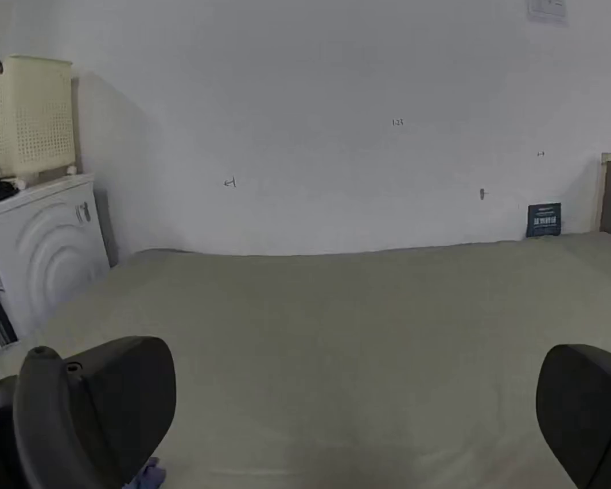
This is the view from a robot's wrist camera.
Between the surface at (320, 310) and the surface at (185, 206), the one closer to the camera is the surface at (320, 310).
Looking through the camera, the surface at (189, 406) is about 53.1 cm away.
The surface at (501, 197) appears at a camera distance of 110.6 cm.
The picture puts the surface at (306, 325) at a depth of 75.6 cm.
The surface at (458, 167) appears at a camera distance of 109.0 cm.
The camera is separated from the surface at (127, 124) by 119.7 cm.
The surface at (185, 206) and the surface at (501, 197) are 126.9 cm apart.
